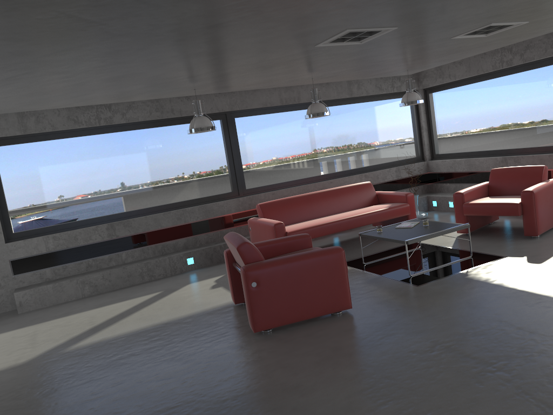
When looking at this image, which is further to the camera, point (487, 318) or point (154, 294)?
point (154, 294)

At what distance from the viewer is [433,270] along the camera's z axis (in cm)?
572

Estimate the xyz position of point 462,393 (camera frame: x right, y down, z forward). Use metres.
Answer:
(1.19, 1.19, 3.07)

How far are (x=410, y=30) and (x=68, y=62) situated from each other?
122 inches

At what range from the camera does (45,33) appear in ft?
9.82

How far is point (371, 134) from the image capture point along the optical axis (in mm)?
9625

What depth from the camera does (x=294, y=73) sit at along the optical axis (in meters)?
6.24

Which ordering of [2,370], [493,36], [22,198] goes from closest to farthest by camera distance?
[2,370] < [493,36] < [22,198]

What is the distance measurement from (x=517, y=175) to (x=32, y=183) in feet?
23.7

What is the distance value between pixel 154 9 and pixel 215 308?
358 cm

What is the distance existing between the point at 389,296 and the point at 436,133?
5.90m

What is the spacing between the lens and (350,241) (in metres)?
8.03

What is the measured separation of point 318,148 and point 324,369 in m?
5.94

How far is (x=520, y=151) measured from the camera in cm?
821

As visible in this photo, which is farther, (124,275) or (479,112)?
(479,112)

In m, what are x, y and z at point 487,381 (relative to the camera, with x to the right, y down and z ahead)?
(1.40, 1.15, 3.16)

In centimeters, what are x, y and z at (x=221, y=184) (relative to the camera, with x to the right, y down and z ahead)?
(-95, -40, 832)

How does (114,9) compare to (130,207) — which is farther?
(130,207)

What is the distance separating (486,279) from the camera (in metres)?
5.13

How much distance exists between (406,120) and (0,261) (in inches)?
307

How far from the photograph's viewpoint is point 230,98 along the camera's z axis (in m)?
8.16

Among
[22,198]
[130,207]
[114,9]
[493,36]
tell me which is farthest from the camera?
[130,207]

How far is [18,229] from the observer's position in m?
7.02
